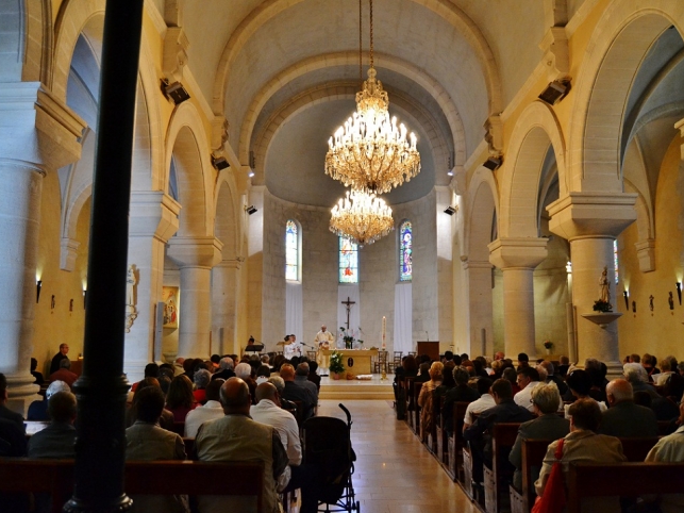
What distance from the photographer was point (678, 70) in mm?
12885

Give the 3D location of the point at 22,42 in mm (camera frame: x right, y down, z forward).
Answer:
(-2834, -1903, 5725)

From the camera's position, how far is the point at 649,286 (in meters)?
17.0

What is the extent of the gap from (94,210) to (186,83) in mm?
10408

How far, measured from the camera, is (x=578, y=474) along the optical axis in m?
3.58

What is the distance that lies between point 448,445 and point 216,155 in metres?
8.73

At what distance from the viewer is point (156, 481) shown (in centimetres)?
345

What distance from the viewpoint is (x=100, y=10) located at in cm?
724

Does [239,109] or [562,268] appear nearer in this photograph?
[239,109]

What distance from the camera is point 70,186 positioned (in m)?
15.0

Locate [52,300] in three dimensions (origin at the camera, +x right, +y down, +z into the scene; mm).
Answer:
(-6487, 989, 14466)

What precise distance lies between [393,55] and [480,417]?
591 inches

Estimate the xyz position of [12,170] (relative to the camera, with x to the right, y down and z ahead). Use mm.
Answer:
(-2956, -768, 5777)

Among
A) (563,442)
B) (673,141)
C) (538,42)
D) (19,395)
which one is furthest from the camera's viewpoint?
(673,141)

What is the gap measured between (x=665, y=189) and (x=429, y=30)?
281 inches

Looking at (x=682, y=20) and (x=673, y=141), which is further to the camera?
(x=673, y=141)

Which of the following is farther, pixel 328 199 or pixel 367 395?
pixel 328 199

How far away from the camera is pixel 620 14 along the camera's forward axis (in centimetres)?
886

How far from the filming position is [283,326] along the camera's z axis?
23.4m

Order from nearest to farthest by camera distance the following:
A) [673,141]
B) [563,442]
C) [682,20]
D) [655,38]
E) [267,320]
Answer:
[563,442] < [682,20] < [655,38] < [673,141] < [267,320]

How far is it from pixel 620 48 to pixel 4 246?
836 centimetres

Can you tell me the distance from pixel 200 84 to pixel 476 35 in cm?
640

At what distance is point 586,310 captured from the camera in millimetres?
10160
